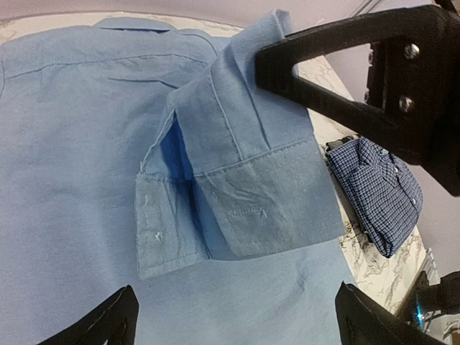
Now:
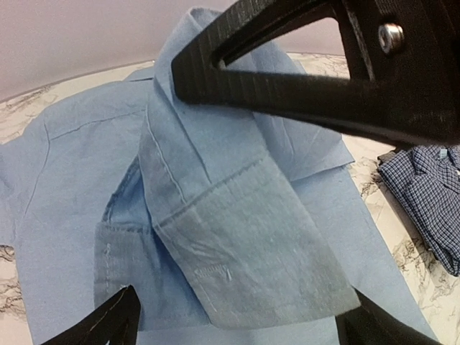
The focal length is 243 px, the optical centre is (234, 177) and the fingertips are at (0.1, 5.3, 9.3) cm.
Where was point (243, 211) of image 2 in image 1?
[291, 170]
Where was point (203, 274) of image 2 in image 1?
[236, 214]
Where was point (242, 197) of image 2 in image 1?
[292, 161]
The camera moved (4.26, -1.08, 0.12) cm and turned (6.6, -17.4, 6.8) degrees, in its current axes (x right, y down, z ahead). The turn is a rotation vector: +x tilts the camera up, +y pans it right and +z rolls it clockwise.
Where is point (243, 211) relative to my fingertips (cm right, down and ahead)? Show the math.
Same point in image 1: (291, 170)
Lens distortion: small
With the camera's turn undone = (291, 170) rotated by (-6.6, 17.4, -6.8) degrees = (378, 187)
Shift in x = 378 − 243 = 135 px
Pixels from centre = 378 − 234 = 144 px
Depth = (focal length × move right − pixels from centre × move ahead) / shift = (243 × 4.26 − 144 × 0.12) / 135 = (1035.18 − 17.28) / 135 = 1017.9 / 135 = 7.5 cm
Right of the camera = (x − centre x) × depth / focal length = (243 − 234) × 7.5 / 243 = 0.3 cm
Down from the camera = (y − centre y) × depth / focal length = (211 − 177) × 7.5 / 243 = 1.0 cm
Offset = (right, down, depth) − fingertips = (0.3, 1.0, 7.5) − (0.1, 5.3, 9.3) = (0.2, -4.3, -1.8) cm
Between the fingers? no
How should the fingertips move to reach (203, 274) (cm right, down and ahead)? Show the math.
Same point in image 1: (236, 214)
Lens distortion: small
With the camera's turn undone = (236, 214) rotated by (-6.6, 17.4, -6.8) degrees = (320, 241)
Shift in x = 320 − 203 = 117 px
Pixels from centre = 320 − 234 = 86 px
Depth = (focal length × move right − pixels from centre × move ahead) / shift = (243 × 4.26 − 86 × 0.12) / 117 = (1035.18 − 10.32) / 117 = 1024.86 / 117 = 8.8 cm
Right of the camera ≈ -1.2 cm
Down from the camera ≈ 3.7 cm
Offset = (right, down, depth) − fingertips = (-1.2, 3.7, 8.8) − (0.1, 5.3, 9.3) = (-1.3, -1.6, -0.5) cm
Between the fingers? maybe
